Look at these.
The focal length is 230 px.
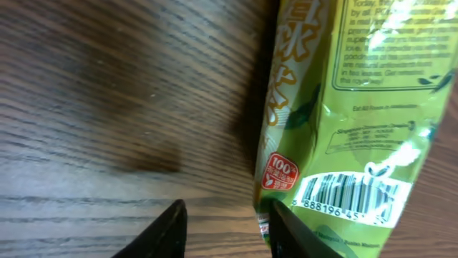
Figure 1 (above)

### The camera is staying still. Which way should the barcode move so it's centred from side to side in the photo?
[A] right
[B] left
B

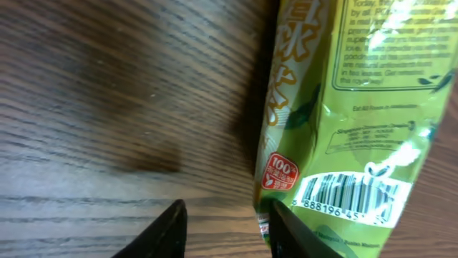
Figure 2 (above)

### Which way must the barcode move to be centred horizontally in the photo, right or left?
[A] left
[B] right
A

